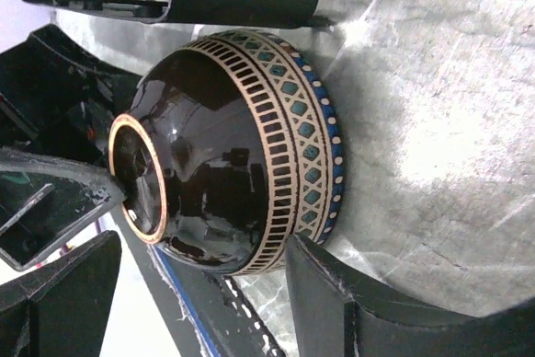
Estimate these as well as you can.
fingertips to the upturned brown bowl at column 234, row 155 along approach axis: 0.013 meters.
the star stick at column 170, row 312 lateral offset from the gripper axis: Not visible.
